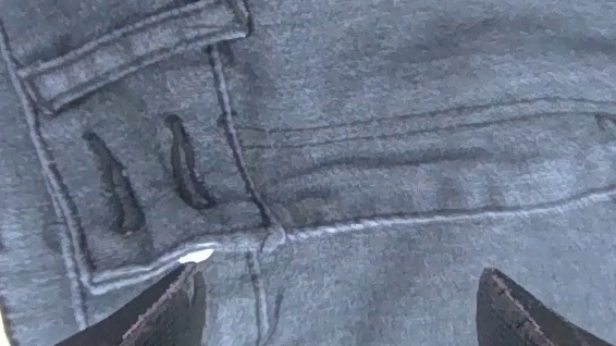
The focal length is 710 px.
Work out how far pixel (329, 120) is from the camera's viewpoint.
Around 21.2 cm

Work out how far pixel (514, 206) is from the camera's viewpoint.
Around 23.0 cm

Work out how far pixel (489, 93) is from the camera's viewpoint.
Around 21.6 cm

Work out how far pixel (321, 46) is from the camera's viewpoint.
Around 20.2 cm

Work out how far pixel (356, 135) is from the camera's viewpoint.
Around 21.5 cm

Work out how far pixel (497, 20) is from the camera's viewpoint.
Around 20.6 cm

